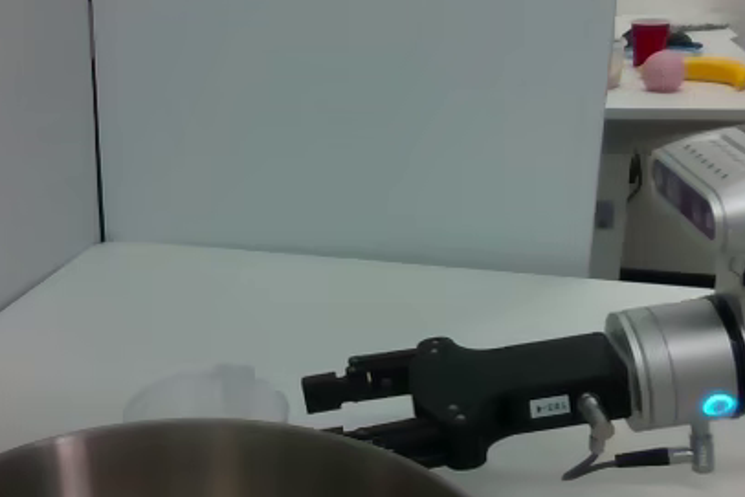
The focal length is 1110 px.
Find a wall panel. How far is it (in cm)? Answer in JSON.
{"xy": [345, 26], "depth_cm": 83.8}
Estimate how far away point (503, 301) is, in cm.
79.7
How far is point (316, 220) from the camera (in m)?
0.89
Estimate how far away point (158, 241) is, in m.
0.93
